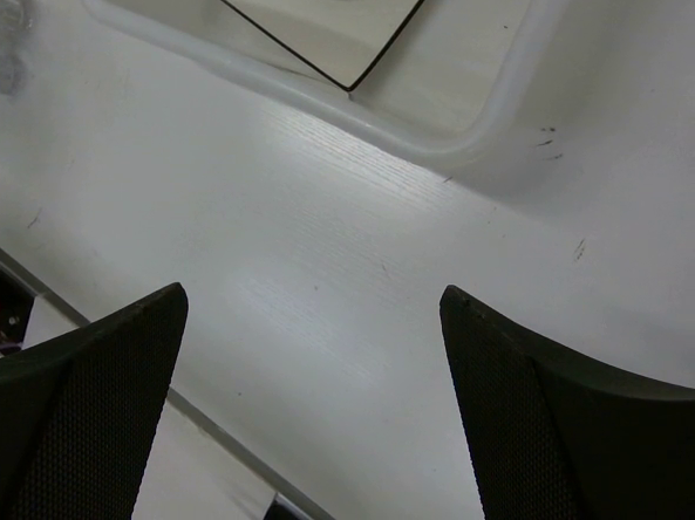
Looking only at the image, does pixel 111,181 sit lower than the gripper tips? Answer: no
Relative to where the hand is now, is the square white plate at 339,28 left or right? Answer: right
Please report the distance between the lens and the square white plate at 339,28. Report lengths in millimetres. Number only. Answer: 419
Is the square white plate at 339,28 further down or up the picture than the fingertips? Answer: up
